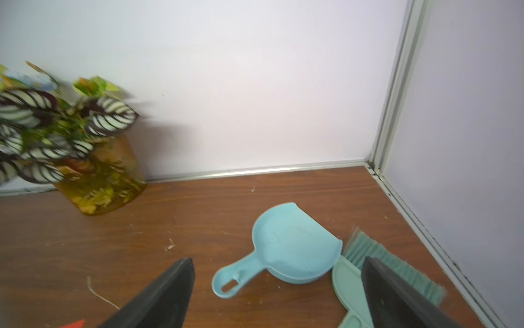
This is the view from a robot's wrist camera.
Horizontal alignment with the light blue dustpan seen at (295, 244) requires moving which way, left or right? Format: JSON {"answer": "right"}
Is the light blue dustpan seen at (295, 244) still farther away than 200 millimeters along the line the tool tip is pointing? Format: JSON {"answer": false}
